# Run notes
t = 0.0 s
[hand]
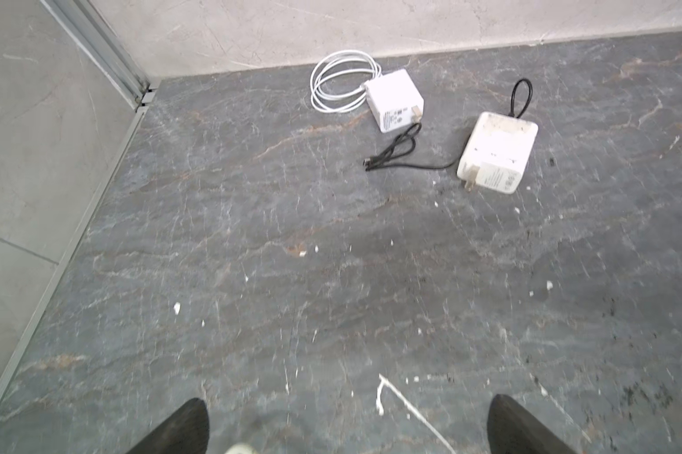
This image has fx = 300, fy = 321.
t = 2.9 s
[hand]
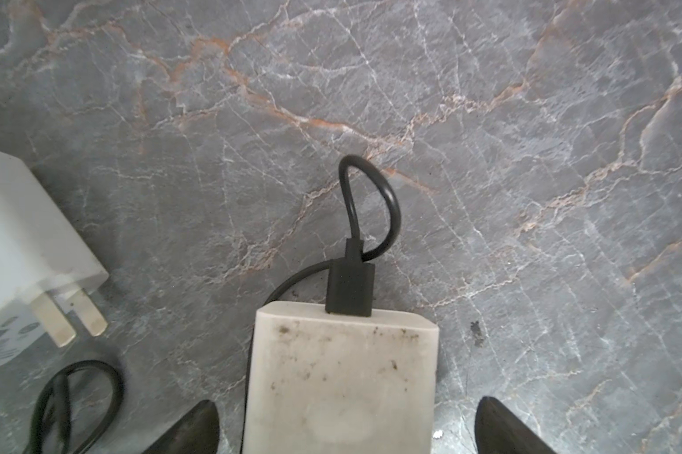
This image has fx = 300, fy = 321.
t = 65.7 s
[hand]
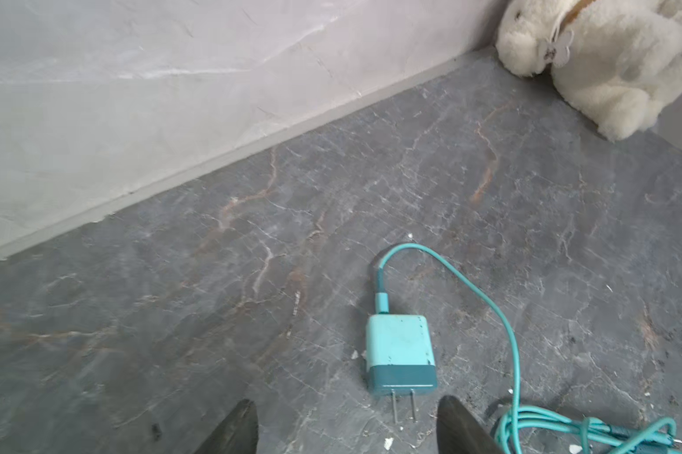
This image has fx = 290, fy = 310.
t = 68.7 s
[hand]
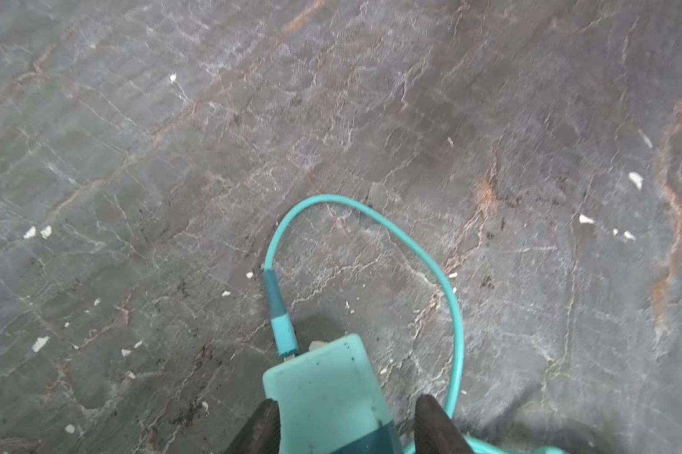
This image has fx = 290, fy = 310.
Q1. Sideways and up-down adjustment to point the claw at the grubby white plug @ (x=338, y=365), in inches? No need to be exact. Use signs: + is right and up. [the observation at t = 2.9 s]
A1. (0, 1)

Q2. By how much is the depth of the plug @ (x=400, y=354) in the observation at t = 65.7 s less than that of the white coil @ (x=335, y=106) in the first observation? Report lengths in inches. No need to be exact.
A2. 7

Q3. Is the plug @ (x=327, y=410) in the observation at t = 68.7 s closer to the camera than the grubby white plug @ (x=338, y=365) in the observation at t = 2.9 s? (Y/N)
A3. N

